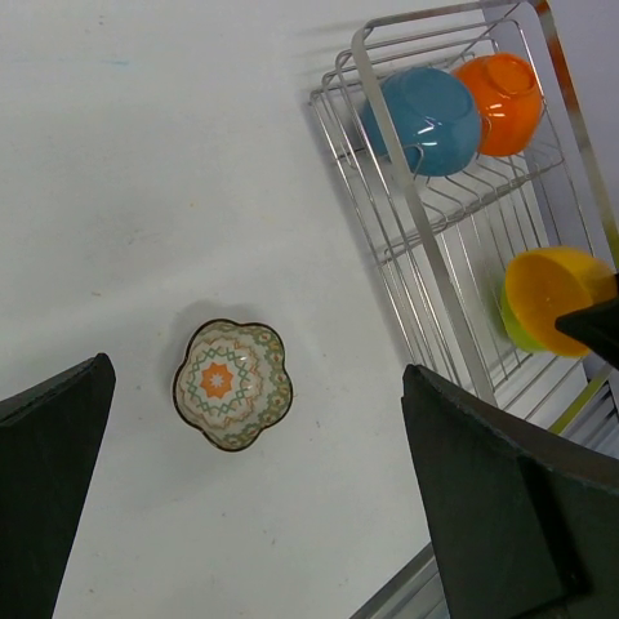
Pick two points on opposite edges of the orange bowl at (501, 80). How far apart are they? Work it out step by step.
Real span ≈ 10.0 cm
Edges: (488, 55), (519, 150)
Apparent span = √((519 − 488)² + (150 − 55)²) = 100 px
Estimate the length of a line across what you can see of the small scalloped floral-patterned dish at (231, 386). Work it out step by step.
Real span ≈ 9.3 cm
Edges: (197, 427), (274, 332)
Apparent span = √((274 − 197)² + (427 − 332)²) = 122 px
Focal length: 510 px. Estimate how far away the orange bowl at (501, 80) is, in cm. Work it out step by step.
Depth = focal length × real span / apparent span = 510 × 10.0 / 100 = 51.0 cm
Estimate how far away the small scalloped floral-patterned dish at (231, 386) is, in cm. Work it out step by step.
Depth = focal length × real span / apparent span = 510 × 9.3 / 122 = 38.9 cm
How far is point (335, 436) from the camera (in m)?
0.470
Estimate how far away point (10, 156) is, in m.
0.340
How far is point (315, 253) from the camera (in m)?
0.473
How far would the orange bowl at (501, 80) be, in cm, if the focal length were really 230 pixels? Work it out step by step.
Depth = focal length × real span / apparent span = 230 × 10.0 / 100 = 23.0 cm
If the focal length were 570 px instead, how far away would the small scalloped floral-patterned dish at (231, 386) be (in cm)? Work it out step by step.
Depth = focal length × real span / apparent span = 570 × 9.3 / 122 = 43.5 cm
